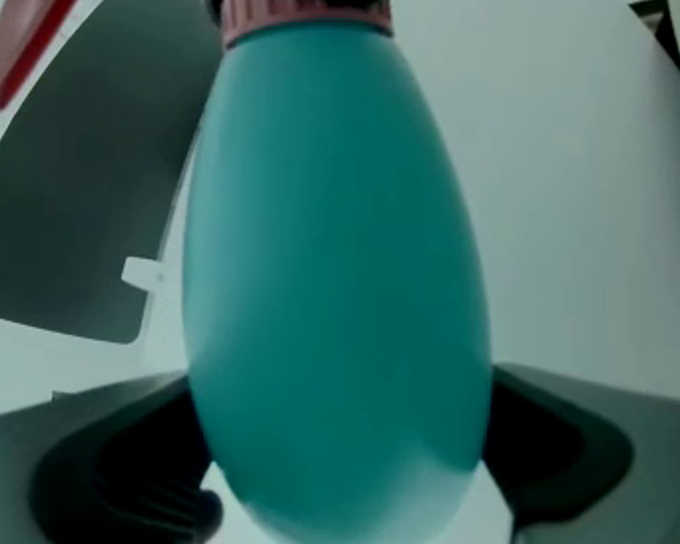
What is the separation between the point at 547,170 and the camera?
6.53 inches

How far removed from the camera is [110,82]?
0.976 feet

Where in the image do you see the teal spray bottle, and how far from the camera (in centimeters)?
(332, 291), 5.9 centimeters

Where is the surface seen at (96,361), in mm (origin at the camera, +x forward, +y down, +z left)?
(454, 177, 432)

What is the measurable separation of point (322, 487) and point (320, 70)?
9.7 centimetres

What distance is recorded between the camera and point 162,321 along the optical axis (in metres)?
0.351

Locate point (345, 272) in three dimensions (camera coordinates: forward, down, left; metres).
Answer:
(0.058, 0.000, -0.001)

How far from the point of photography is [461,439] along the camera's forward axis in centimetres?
7.4

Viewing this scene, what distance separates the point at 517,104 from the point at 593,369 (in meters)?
0.183

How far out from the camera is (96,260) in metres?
0.301

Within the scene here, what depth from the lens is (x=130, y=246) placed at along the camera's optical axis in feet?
1.117

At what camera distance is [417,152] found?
0.063 m

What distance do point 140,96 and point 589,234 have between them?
0.532m

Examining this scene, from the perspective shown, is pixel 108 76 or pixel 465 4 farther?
pixel 108 76

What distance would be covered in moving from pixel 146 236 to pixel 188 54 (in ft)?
1.094

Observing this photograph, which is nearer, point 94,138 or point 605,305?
point 605,305

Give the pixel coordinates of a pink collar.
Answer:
(302, 10)

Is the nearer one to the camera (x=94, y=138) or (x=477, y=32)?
(x=477, y=32)

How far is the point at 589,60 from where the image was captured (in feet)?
0.504
